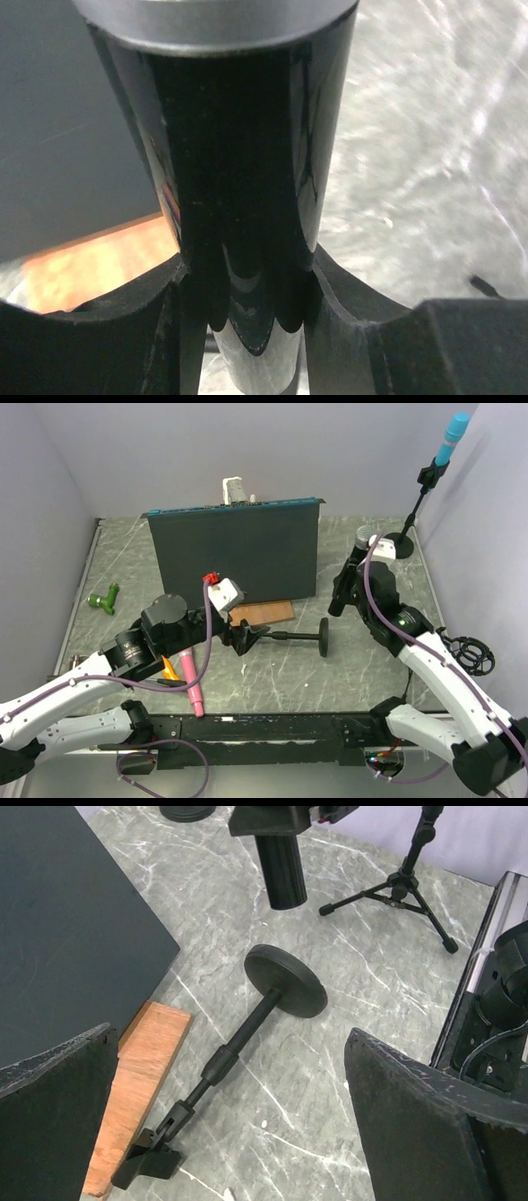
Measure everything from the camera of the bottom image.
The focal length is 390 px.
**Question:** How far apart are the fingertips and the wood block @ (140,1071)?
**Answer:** About 32.7 centimetres straight-line.

